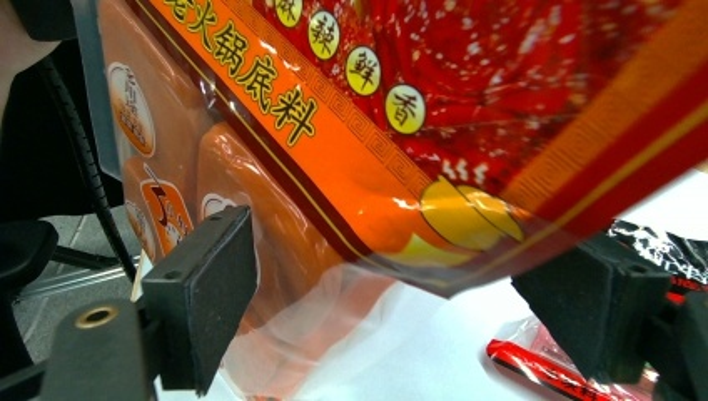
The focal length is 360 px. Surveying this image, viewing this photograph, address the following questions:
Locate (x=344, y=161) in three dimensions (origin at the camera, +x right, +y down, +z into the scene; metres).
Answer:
(-0.002, -0.010, 0.096)

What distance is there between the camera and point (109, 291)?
1.141 metres

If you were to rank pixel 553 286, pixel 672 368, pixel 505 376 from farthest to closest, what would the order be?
pixel 505 376, pixel 553 286, pixel 672 368

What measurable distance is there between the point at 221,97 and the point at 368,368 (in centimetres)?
17.8

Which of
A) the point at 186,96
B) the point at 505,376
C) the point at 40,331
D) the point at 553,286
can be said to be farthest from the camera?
the point at 40,331

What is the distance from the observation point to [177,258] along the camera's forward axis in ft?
0.240

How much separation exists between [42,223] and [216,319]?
385 millimetres

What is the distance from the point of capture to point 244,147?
116mm

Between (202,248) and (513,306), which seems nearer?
(202,248)

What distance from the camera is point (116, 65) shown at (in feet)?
0.488

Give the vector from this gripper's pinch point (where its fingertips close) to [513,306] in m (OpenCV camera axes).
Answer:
(0.099, 0.065, 0.131)

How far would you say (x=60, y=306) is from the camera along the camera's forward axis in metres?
1.110

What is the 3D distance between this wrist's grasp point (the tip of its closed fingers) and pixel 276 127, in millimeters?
42

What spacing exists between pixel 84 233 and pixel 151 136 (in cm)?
157.9

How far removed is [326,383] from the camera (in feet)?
0.707

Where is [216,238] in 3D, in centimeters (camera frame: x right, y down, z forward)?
(-3.1, 0.8, 8.1)

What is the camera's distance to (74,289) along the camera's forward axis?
3.787 ft

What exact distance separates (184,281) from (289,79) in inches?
2.46

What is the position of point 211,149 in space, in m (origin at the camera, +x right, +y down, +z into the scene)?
(-0.048, -0.017, 0.123)

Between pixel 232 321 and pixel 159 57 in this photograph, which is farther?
pixel 159 57

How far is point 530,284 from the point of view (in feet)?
0.307

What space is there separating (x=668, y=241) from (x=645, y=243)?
14mm

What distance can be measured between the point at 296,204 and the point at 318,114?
0.087 ft

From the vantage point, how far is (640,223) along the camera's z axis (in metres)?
0.291

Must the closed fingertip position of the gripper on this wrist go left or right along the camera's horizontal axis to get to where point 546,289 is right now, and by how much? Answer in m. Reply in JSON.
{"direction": "right", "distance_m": 0.038}

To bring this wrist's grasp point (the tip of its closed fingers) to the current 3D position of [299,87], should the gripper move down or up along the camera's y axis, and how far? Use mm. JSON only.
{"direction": "up", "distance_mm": 38}

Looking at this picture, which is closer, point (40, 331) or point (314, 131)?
point (314, 131)
